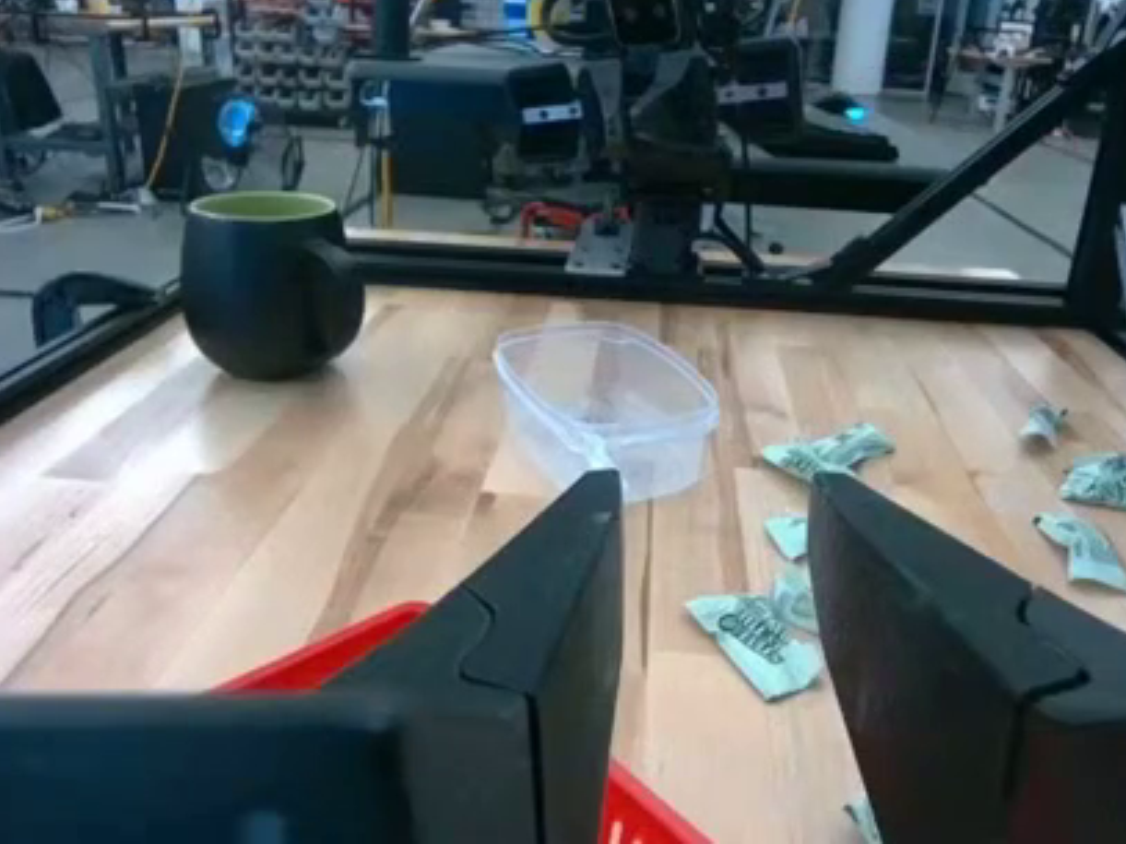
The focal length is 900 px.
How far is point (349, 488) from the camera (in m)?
0.425
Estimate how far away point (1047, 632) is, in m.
0.067
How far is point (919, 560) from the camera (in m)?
0.080
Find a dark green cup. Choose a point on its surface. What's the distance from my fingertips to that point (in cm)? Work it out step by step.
Where the fingertips would meet: at (721, 511), depth ≈ 11.0 cm
Dark green cup: at (275, 275), depth ≈ 51.3 cm
Forward = object depth - fingertip depth = 51.3 - 11.0 = 40.3 cm
Right of the fingertips ≈ -21.8 cm
Down from the fingertips ≈ -6.5 cm
Straight-line distance = √(forward² + right² + down²) = √(40.3² + (-21.8)² + (-6.5)²) = 46.3 cm
